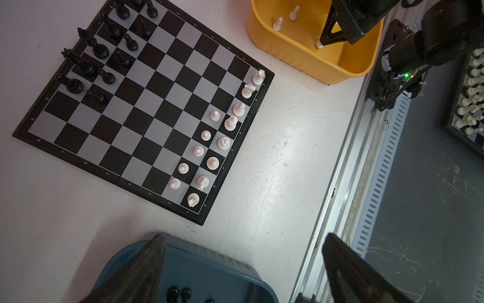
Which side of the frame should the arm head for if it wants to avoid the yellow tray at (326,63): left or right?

Left.

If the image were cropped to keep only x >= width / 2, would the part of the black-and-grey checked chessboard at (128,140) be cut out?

Yes.

